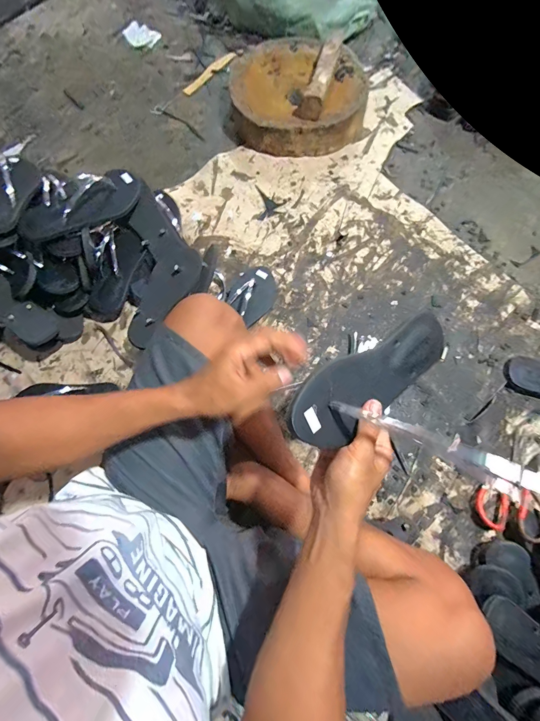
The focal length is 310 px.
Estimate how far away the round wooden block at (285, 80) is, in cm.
80.6
